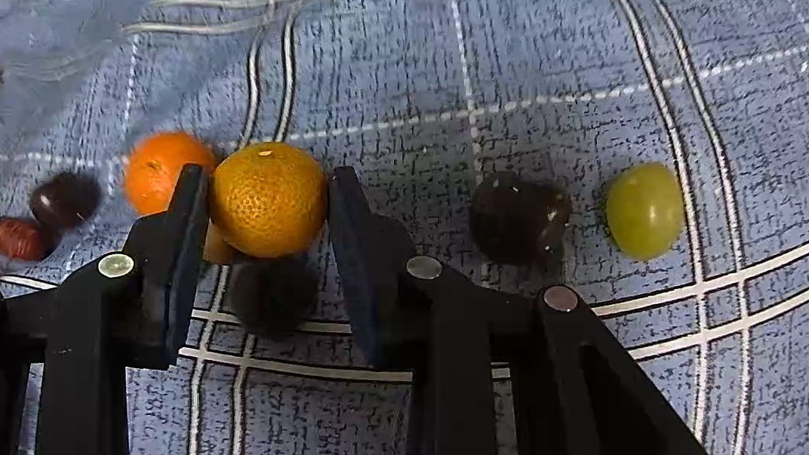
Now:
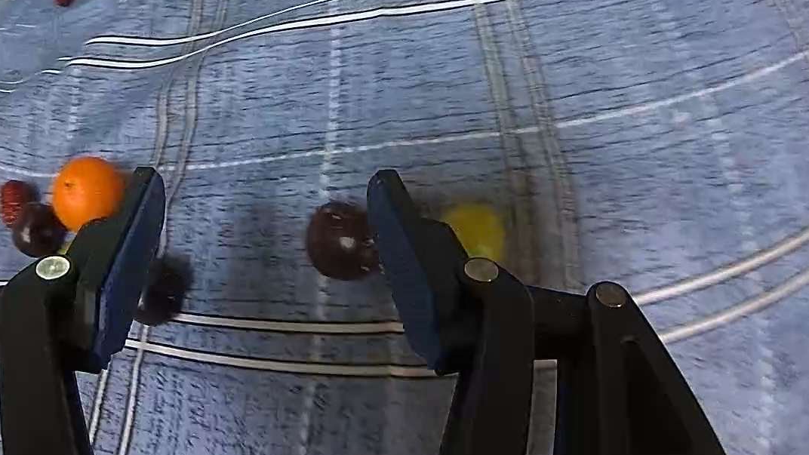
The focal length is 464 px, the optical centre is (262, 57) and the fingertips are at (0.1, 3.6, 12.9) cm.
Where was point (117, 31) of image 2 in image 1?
out of view
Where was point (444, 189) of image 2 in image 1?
[603, 155]
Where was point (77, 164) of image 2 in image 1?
[154, 142]
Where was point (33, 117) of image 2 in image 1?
[80, 95]
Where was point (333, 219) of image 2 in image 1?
[514, 193]
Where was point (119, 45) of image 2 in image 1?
[186, 7]
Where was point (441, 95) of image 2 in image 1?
[580, 44]
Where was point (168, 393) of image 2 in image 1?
[287, 419]
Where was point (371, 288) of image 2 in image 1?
[543, 273]
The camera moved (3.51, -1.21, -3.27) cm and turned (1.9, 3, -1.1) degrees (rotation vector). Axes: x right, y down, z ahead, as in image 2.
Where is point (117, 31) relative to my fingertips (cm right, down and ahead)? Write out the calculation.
In image 1: out of view, so can't triangulate
Depth by eye ≈ 28.1 cm
Right of the camera ≈ -9.1 cm
Down from the camera ≈ -1.6 cm
Offset = (right, down, depth) - fingertips = (-9.1, -1.6, 28.1) - (0.1, 3.6, 12.9) = (-9.2, -5.2, 15.2) cm
If I closed now, would that point be between the fingertips? no
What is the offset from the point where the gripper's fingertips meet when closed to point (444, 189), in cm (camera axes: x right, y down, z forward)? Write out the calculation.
In image 1: (603, 155)
Lens distortion: too large to triangulate
Depth by eye ≈ 14.9 cm
Right of the camera ≈ 6.4 cm
Down from the camera ≈ 4.6 cm
Offset = (right, down, depth) - fingertips = (6.4, 4.6, 14.9) - (0.1, 3.6, 12.9) = (6.3, 1.0, 2.0) cm
If I closed now, would that point be between the fingertips? no
